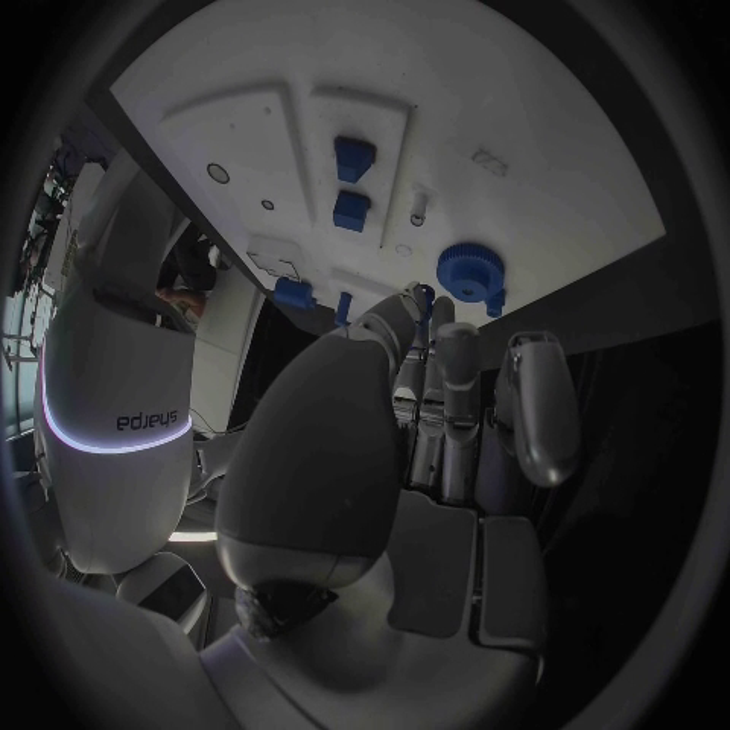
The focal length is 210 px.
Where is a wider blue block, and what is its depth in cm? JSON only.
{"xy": [350, 209], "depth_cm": 12.8}
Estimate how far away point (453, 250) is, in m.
0.154
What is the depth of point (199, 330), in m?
1.346
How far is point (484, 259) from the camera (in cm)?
14.1
